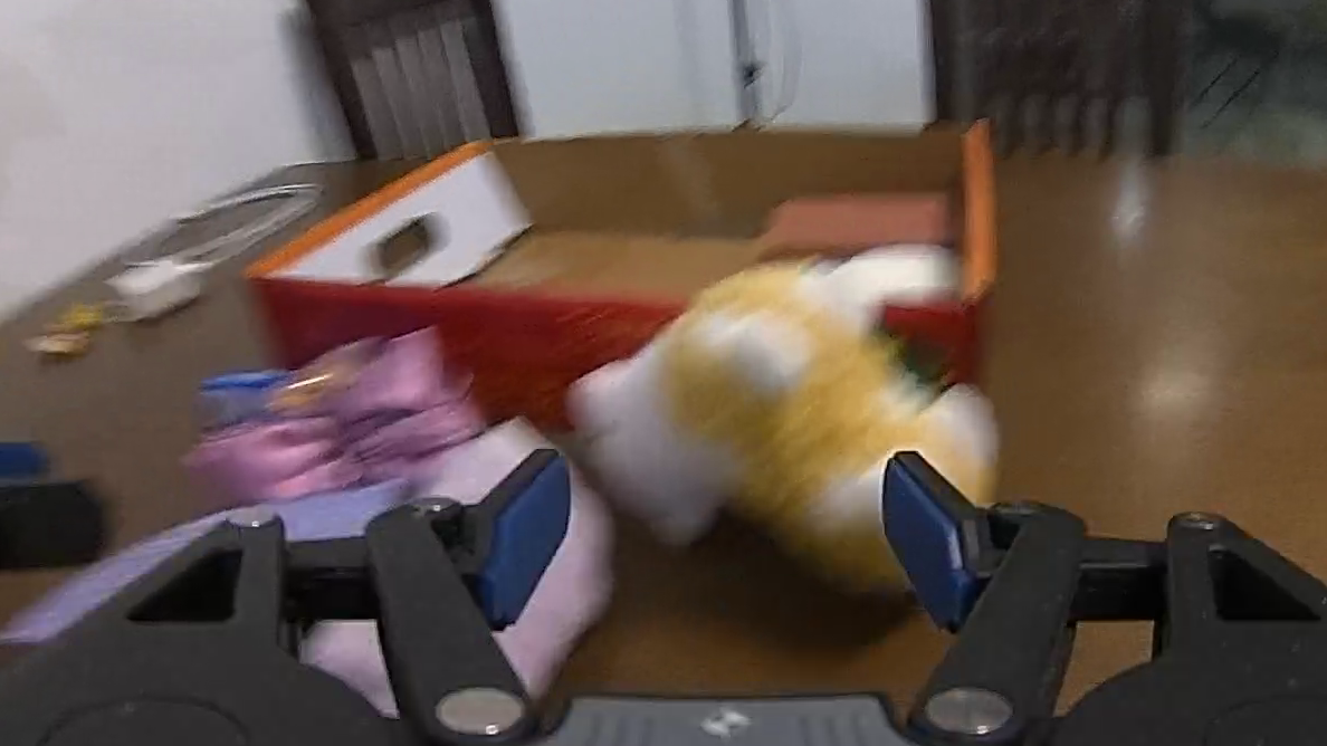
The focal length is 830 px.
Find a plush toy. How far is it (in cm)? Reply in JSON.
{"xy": [783, 414], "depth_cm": 21.0}
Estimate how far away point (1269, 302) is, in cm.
36.9
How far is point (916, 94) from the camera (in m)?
1.944
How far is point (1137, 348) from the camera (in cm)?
34.8
